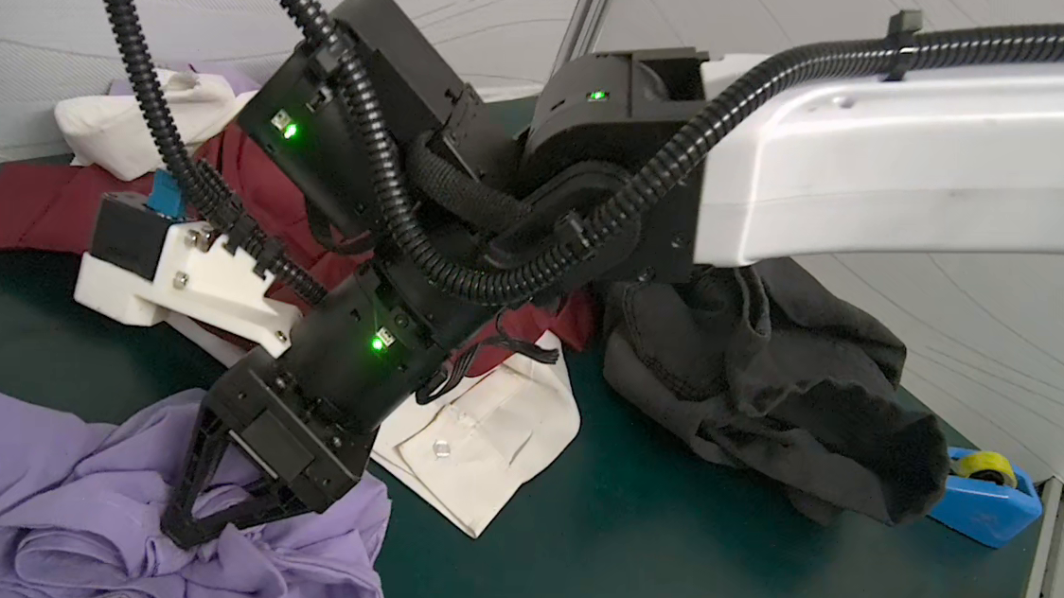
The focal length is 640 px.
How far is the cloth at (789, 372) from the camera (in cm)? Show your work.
Real span ~ 16.4 cm
Opposite edges: (726, 463), (840, 300)
Span in pixels = sqrt((840 - 726)**2 + (463 - 300)**2) = 199 px
Depth = focal length * real span / span in pixels = 640 * 16.4 / 199 = 52.7 cm
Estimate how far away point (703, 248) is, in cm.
21.1
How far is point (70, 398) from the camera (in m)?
0.358
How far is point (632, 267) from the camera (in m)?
0.220
